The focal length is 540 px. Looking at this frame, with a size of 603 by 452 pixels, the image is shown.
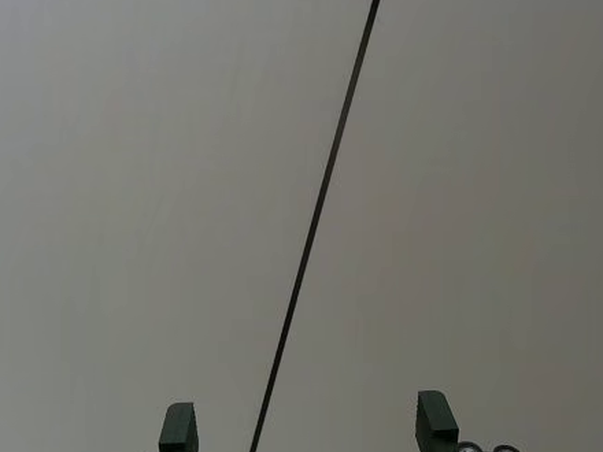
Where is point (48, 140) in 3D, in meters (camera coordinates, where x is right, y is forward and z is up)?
(-0.148, 0.314, 0.050)

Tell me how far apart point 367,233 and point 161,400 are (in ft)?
0.552

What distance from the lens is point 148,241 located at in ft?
1.052

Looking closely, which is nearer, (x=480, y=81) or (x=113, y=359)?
(x=480, y=81)

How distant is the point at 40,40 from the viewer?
306mm

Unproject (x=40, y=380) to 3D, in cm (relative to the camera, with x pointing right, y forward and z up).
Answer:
(-16.8, 33.9, -9.9)

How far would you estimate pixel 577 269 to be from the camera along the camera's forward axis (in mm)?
311

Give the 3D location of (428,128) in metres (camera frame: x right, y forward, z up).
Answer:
(0.070, 0.302, 0.054)

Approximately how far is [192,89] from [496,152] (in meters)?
0.173

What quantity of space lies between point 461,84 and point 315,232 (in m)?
0.114

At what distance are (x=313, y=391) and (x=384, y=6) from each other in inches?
8.90

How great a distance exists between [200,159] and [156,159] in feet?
0.084

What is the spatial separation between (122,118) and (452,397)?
0.846 feet

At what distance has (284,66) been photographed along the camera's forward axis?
0.302 metres

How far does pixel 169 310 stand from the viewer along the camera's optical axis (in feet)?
1.072

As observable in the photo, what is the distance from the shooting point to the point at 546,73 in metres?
0.295

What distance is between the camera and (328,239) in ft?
1.033

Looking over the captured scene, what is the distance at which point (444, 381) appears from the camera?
32.6 centimetres

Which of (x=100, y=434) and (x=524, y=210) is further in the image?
(x=100, y=434)

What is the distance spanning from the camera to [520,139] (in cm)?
30.1
